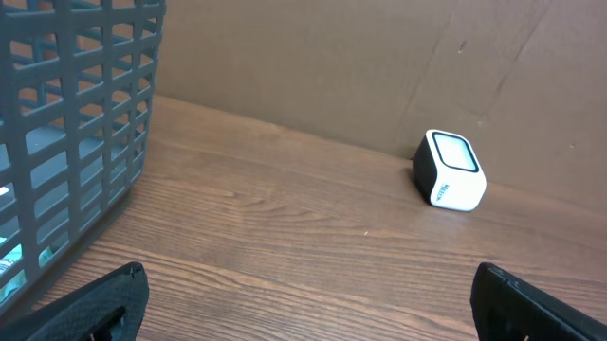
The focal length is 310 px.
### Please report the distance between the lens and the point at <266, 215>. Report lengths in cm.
roughly 38 cm

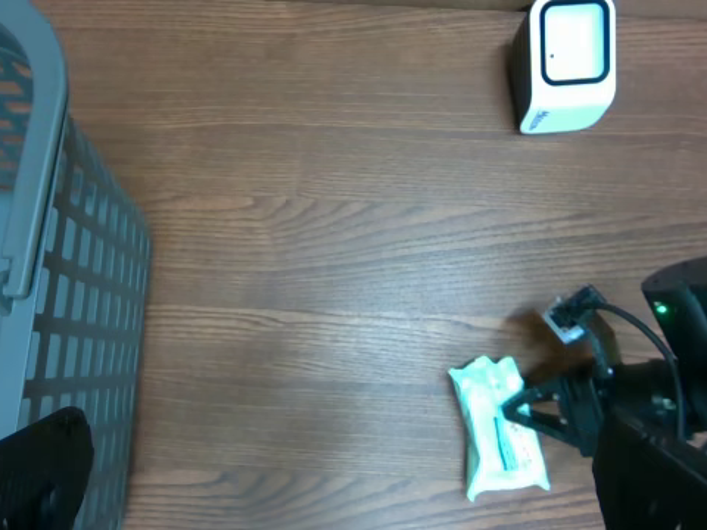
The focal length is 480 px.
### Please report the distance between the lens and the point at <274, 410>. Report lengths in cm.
roughly 48 cm

